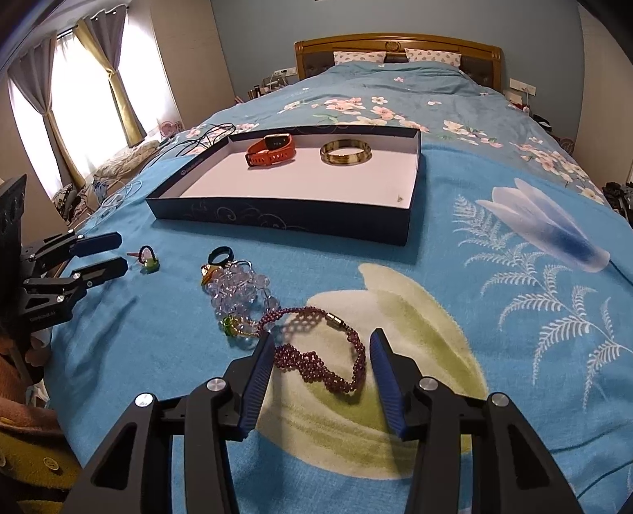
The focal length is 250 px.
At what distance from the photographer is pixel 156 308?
169 millimetres

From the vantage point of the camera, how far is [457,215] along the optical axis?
0.615 feet

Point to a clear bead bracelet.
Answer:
(238, 289)

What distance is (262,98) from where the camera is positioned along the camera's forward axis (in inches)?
49.61

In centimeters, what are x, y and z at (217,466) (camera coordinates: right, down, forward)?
(-2.4, 4.9, 4.1)

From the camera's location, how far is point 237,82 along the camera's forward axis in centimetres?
230.9

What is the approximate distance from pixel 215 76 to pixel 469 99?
2530 mm

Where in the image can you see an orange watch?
(271,150)

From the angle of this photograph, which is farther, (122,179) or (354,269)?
(122,179)

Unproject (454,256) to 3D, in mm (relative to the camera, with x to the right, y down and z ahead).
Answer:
(97, -2, 158)

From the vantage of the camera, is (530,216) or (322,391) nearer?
(322,391)

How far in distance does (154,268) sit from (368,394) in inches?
8.32

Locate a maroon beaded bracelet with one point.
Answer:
(320,353)

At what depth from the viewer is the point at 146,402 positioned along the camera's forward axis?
58mm

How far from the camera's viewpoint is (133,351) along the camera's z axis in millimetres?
143

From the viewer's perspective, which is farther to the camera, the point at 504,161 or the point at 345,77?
the point at 345,77

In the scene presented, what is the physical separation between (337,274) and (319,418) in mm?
91

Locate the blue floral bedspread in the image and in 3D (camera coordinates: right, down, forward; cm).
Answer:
(524, 279), at (14.6, 1.2, 13.1)

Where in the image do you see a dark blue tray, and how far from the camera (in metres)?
(279, 216), 0.195 metres

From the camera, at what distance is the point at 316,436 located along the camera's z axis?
9.5cm

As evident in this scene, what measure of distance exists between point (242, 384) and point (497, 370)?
12.4 cm

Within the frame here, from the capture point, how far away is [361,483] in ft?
0.24

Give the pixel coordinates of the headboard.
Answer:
(397,46)
